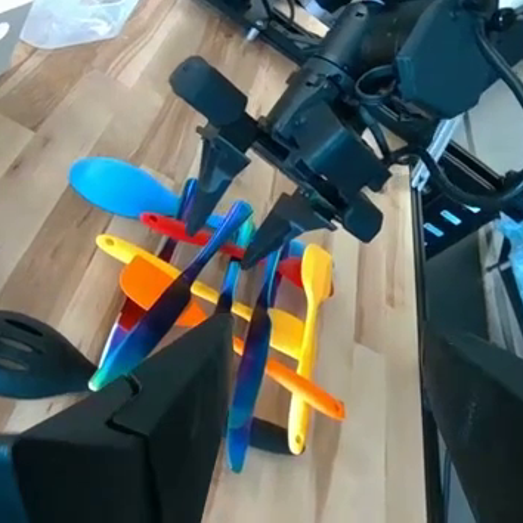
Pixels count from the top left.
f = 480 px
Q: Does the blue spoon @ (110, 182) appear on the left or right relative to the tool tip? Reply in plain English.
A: The side of the gripper that the blue spoon @ (110, 182) is on is the left.
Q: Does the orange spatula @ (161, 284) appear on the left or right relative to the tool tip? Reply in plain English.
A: The side of the gripper that the orange spatula @ (161, 284) is on is the left.
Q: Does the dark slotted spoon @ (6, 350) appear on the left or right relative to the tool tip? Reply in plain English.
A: The side of the gripper that the dark slotted spoon @ (6, 350) is on is the left.
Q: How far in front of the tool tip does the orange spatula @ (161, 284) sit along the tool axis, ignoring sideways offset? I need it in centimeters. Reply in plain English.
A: Along the tool axis, the orange spatula @ (161, 284) sits beyond the tool tip by 24.1 centimeters.
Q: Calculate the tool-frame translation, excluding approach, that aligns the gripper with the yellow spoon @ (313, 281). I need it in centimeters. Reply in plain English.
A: The in-plane displacement from the gripper axis to the yellow spoon @ (313, 281) amounts to 1.7 centimeters to the right and 10.9 centimeters down.
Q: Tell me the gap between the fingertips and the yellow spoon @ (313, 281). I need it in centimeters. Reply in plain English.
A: From the fingertips, the distance to the yellow spoon @ (313, 281) comes to 32.3 centimeters.
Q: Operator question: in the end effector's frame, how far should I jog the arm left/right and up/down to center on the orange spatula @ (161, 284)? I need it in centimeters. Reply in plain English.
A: In the gripper's own frame, pointing the fingers straight at the orange spatula @ (161, 284) calls for a shift of 10.3 centimeters to the left and 8.5 centimeters down.
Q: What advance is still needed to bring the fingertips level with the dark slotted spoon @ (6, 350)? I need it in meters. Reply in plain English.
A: Along the tool axis, the dark slotted spoon @ (6, 350) sits beyond the tool tip by 0.165 meters.
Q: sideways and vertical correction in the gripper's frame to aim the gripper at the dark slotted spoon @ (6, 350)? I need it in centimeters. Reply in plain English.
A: The sideways and vertical offset from the gripper's axis to the dark slotted spoon @ (6, 350) is 18.5 centimeters to the left and 10.0 centimeters down.
